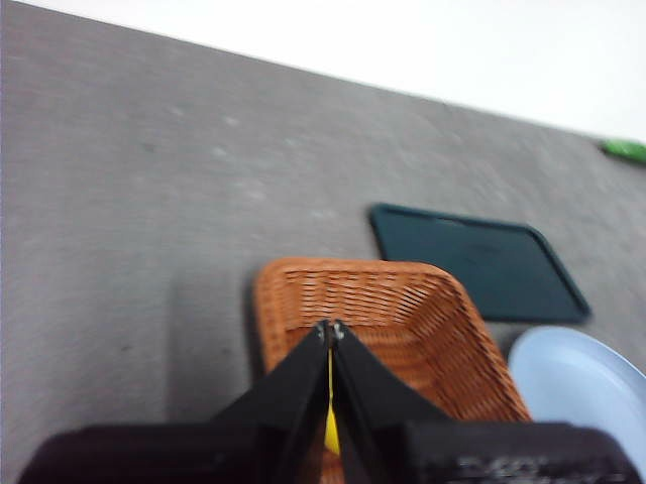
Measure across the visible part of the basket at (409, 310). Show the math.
Real size ≈ 20.8 cm
Opposite edges: (255, 294), (502, 357)
Size in pixels = √((502 − 255)² + (357 − 294)²) = 255 px
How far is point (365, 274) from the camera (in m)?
0.40
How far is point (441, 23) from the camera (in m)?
0.74
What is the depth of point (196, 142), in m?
0.53
